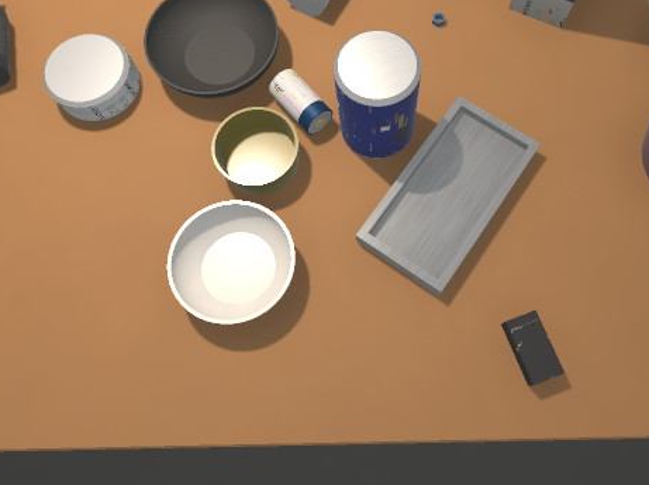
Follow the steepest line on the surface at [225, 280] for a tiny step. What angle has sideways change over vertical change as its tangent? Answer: Approx. 90 degrees
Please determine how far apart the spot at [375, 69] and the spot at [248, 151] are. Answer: Approx. 16.7 centimetres
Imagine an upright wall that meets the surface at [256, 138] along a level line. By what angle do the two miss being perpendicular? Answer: Approx. 0 degrees
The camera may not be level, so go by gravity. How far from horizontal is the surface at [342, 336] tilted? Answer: Approx. 0 degrees
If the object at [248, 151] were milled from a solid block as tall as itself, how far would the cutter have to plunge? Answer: Approx. 3.0 centimetres
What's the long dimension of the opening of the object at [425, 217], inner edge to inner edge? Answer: Approx. 16.2 centimetres
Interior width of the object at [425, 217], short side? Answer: Approx. 7.7 centimetres
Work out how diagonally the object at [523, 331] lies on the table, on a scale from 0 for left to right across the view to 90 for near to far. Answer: Approx. 71 degrees
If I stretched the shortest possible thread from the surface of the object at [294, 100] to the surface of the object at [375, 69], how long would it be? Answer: Approx. 0.8 centimetres
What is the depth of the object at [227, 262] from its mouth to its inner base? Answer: Approx. 2.8 centimetres
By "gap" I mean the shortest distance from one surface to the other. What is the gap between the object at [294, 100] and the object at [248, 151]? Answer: Approx. 1.0 centimetres
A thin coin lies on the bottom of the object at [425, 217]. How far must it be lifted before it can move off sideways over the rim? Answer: Approx. 1.0 centimetres
